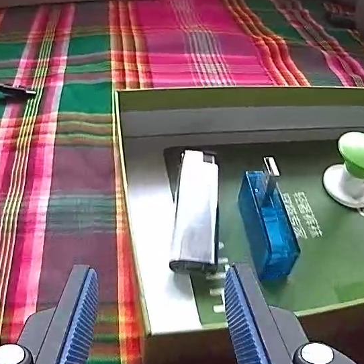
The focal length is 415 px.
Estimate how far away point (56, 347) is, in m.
0.081
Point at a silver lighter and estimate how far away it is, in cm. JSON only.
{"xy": [196, 210], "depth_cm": 20.1}
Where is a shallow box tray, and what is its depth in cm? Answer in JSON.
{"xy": [265, 110], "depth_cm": 25.5}
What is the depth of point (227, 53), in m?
0.348
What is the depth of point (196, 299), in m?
0.179
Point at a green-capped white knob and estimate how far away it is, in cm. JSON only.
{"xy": [357, 163], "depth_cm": 20.8}
